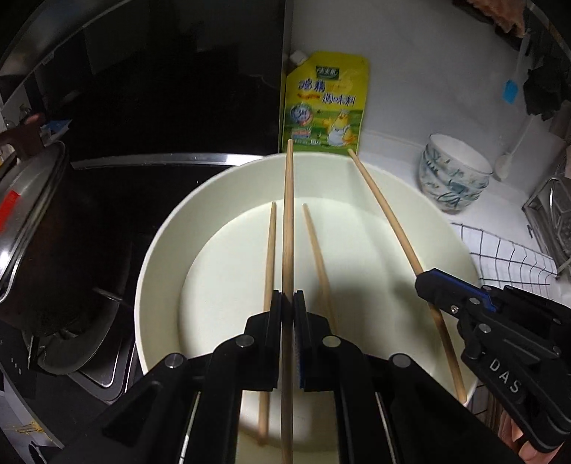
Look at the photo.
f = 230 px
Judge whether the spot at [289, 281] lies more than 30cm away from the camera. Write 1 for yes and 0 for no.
0
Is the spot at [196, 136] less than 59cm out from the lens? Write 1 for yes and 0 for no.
1
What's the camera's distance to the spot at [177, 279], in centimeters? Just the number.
18.6
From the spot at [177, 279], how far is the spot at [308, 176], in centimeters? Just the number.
16.9
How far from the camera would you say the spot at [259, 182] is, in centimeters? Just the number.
23.1
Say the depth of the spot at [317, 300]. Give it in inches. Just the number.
7.7
